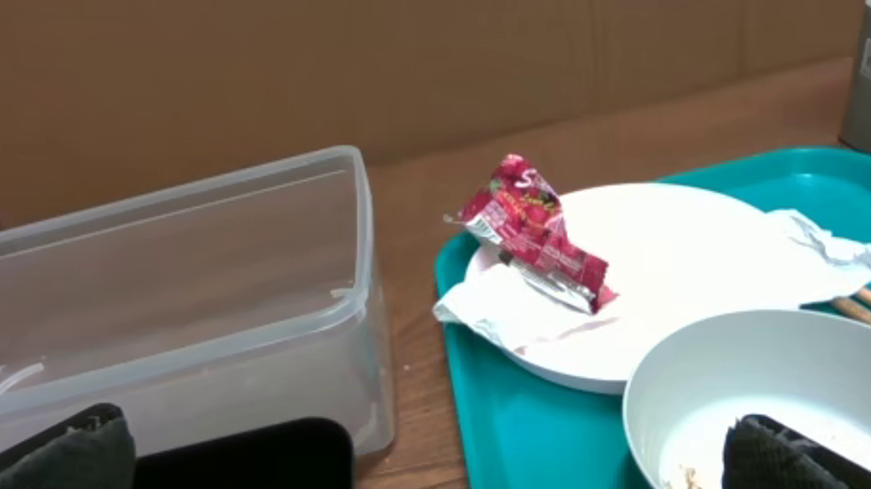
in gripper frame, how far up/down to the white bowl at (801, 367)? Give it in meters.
Down 0.096 meters.
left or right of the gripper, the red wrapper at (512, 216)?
Right.
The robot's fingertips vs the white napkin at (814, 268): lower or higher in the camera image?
Lower.
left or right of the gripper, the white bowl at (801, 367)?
Right.
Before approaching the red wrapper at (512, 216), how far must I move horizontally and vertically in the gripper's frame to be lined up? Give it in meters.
Right 0.050 meters / down 0.095 meters.
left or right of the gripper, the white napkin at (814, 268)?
Right.
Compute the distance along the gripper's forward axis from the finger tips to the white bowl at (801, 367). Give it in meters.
0.134 meters.
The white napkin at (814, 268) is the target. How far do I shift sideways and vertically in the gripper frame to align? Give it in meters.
Right 0.188 meters / down 0.082 meters.
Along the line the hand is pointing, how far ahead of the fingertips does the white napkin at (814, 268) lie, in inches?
7.5 inches.
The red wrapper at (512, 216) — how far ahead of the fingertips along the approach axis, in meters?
0.277 meters.
